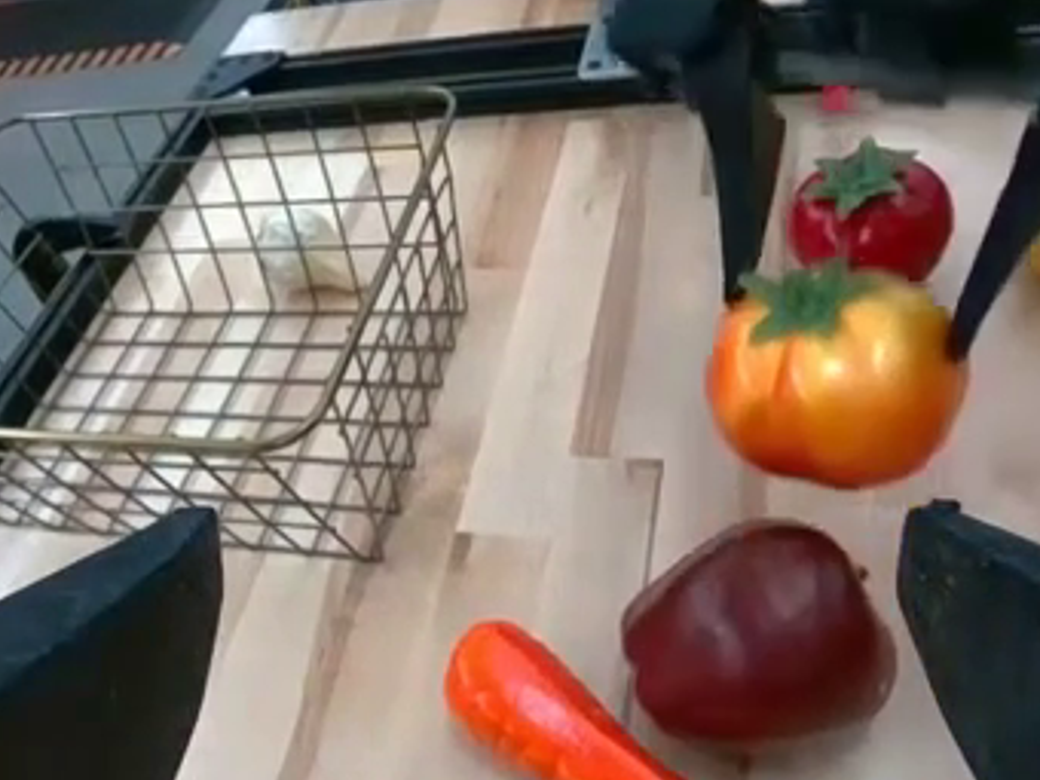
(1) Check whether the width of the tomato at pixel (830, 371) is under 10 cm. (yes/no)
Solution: Yes.
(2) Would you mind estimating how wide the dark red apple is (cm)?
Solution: 7.8
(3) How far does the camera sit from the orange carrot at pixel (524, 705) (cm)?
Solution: 34.2
